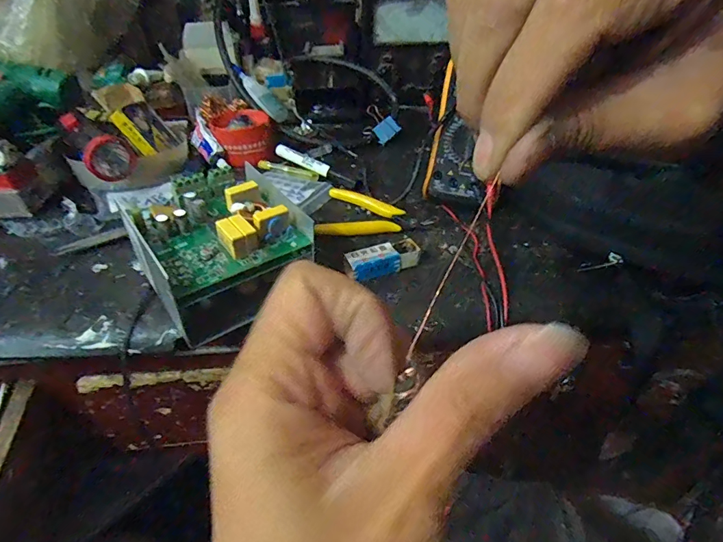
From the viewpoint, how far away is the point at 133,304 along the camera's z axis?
357 millimetres

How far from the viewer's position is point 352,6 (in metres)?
0.677

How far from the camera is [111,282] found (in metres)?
0.376

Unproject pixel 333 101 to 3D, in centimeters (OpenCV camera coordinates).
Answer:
(-4.4, -27.1, 68.4)

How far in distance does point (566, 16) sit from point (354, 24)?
684 millimetres

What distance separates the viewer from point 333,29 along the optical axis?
0.721m

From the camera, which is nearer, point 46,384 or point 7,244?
point 46,384

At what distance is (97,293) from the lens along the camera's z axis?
1.204 ft

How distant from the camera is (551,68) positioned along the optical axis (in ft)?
0.351

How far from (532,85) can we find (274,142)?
19.82 inches

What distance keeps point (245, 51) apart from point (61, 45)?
270 millimetres

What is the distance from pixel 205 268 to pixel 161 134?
1.060ft

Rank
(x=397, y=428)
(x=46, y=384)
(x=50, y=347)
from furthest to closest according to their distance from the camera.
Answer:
(x=46, y=384)
(x=50, y=347)
(x=397, y=428)

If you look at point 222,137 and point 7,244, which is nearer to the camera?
point 7,244

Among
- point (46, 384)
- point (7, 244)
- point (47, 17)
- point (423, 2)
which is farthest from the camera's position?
point (423, 2)

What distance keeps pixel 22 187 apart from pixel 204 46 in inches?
14.42

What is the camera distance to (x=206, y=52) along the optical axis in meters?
0.677

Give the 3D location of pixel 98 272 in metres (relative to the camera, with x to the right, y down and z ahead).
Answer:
(-0.238, 0.001, 0.386)

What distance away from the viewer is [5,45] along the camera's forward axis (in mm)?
521

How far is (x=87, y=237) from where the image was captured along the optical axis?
422 millimetres

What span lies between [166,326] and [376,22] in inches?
22.76

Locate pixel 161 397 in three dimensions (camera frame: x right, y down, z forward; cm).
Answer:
(-18.8, 11.9, 40.3)

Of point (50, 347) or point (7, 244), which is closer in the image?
point (50, 347)
